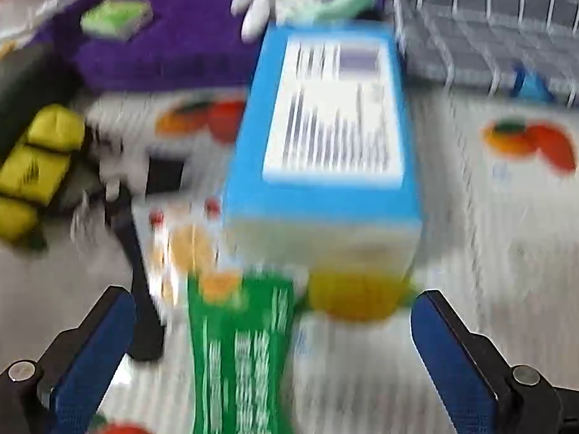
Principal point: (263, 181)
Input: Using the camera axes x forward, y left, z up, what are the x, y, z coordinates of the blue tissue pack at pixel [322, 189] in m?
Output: (0.168, -0.022, -0.001)
